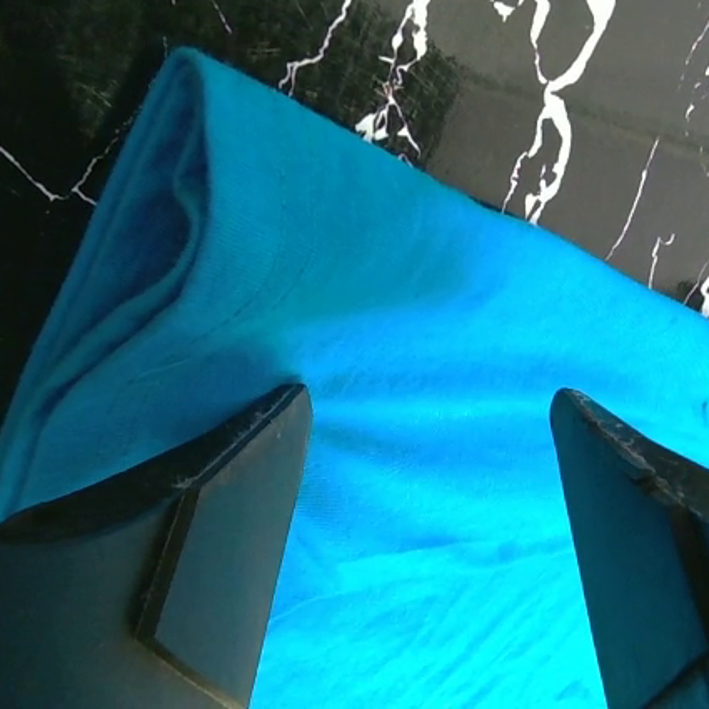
From the fingertips, the distance to the blue cloth located at [261, 251] comes to 0.050 metres.
